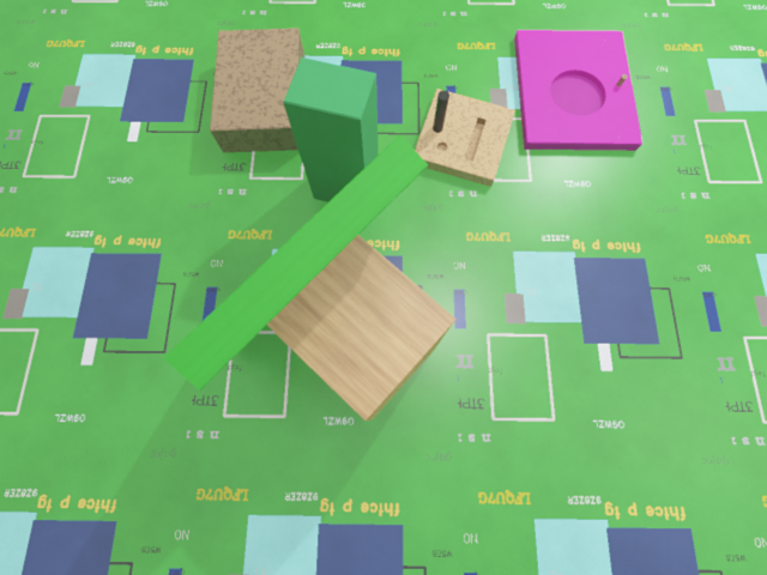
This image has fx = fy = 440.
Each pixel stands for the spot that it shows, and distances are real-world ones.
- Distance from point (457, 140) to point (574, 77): 0.124 metres
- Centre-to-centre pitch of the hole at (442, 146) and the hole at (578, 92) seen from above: 0.125 metres
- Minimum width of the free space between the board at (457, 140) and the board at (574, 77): 0.008 metres
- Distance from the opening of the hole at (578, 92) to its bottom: 0.006 metres
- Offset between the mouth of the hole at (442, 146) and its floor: 0.004 metres
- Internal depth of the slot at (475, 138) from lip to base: 0.007 metres
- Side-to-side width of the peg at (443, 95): 0.009 metres
